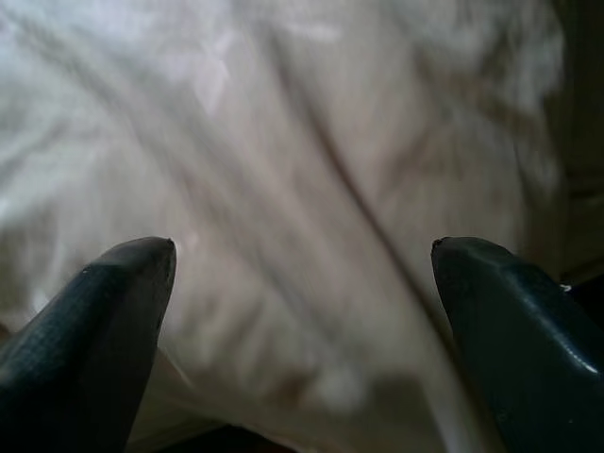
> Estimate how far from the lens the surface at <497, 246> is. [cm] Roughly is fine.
About 8 centimeters.
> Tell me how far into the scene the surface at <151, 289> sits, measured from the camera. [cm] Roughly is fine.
About 8 centimeters.
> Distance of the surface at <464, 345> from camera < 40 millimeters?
No.
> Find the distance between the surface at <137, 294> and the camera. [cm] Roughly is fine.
About 7 centimeters.
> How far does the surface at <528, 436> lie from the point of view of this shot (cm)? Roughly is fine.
About 7 centimeters.
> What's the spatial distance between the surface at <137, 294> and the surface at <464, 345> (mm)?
About 72 millimeters.
